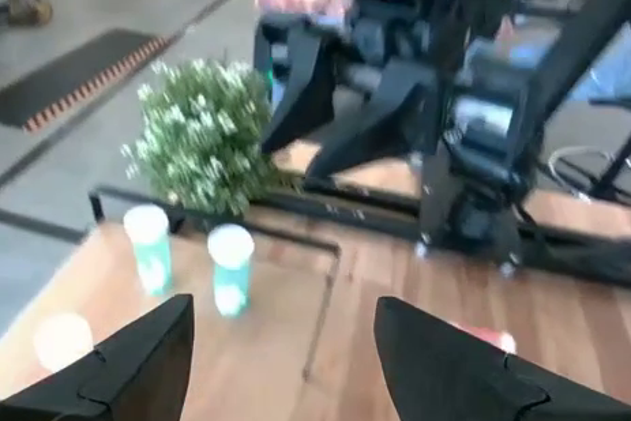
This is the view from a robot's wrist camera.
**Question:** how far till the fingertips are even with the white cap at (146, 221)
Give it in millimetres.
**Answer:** 180 millimetres.

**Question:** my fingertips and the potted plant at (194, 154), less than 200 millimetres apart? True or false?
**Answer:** False.

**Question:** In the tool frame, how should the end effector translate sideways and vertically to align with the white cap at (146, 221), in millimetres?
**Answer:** Left by 81 millimetres and down by 32 millimetres.

